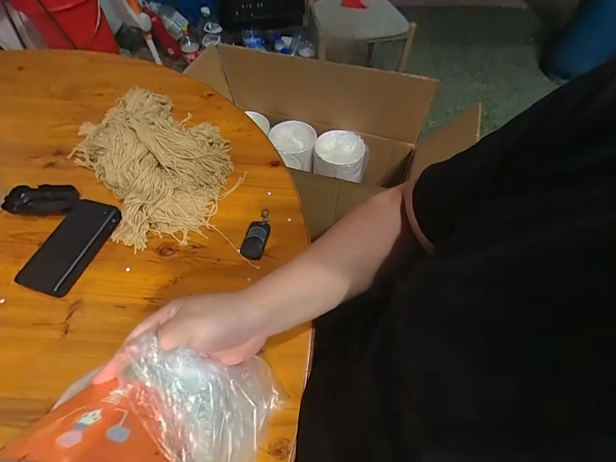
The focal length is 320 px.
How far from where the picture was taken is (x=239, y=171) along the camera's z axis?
596 mm

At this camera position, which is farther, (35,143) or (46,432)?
(35,143)

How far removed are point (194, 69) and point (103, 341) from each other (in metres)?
0.91

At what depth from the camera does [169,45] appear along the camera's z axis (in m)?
1.89

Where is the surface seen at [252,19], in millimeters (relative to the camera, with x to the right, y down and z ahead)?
(-310, -1184, 1783)

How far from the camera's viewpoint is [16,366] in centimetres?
40.7

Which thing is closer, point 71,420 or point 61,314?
point 71,420

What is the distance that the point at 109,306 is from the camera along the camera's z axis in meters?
0.45

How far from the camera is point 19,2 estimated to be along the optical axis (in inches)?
43.23

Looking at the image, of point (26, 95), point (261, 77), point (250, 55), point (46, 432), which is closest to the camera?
point (46, 432)

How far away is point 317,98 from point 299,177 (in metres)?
0.55

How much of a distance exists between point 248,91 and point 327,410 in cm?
102.5

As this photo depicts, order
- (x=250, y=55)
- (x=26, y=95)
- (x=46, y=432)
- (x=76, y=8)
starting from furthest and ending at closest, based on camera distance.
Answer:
(x=76, y=8)
(x=250, y=55)
(x=26, y=95)
(x=46, y=432)

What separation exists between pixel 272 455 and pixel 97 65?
2.856 ft

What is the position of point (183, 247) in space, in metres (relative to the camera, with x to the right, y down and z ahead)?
(-0.198, 0.026, 0.507)

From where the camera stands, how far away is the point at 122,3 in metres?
1.34

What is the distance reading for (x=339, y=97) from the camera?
3.488 feet

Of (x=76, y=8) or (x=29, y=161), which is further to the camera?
(x=76, y=8)

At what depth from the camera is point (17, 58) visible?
75.3 cm

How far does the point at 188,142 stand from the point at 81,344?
1.090 ft

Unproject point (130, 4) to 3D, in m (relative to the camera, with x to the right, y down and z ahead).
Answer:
(-0.767, -0.978, 1.373)

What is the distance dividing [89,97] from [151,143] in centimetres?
32.6

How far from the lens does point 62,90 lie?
701 mm
